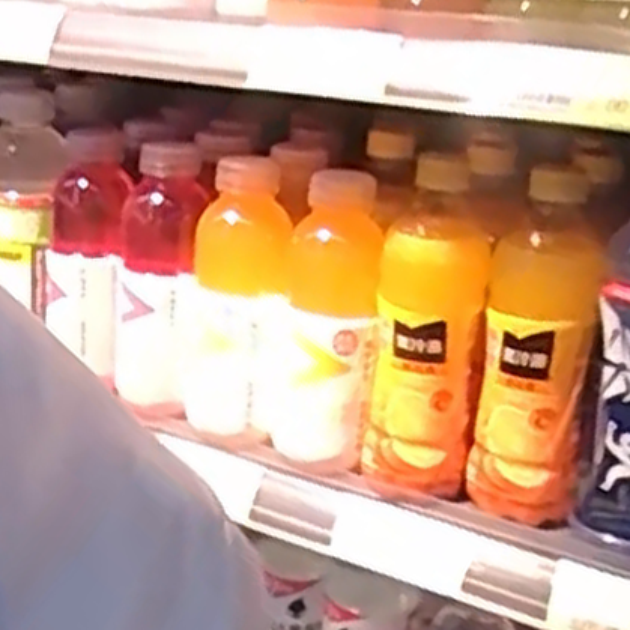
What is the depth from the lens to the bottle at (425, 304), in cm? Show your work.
Opposite edges: (449, 154), (407, 491)
True size across the line of sight ≈ 20.3 cm
Size in the image = √((449 − 407)² + (491 − 154)²) = 340 px
Focal length ≈ 1140 px
Distance = focal length × true size / size in the image = 1140 × 20.3 / 340 = 68.1 cm
